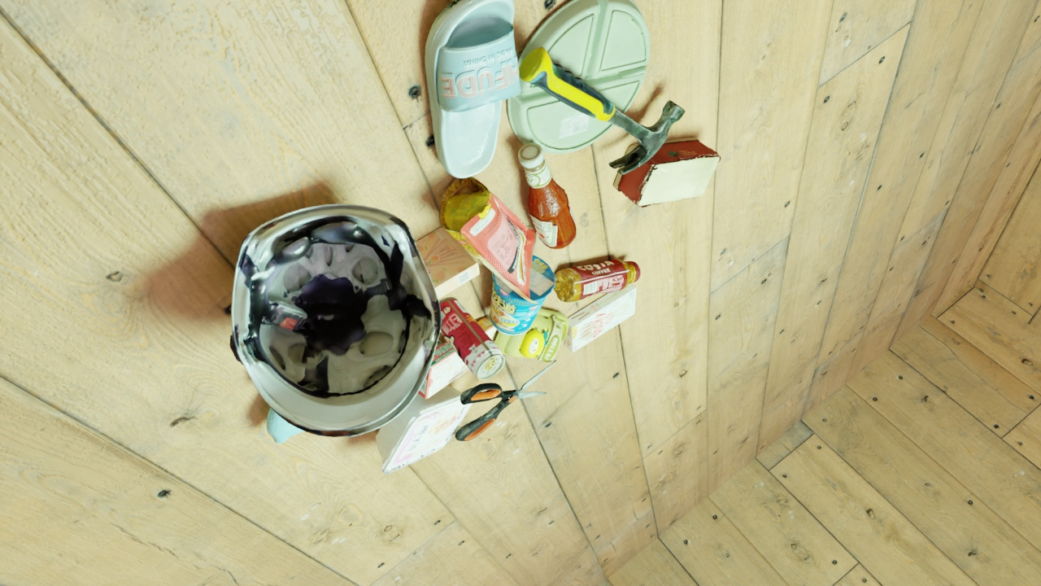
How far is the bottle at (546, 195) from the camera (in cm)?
106.6
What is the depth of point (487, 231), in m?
0.998
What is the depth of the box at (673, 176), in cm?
120.7
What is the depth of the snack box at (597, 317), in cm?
143.2
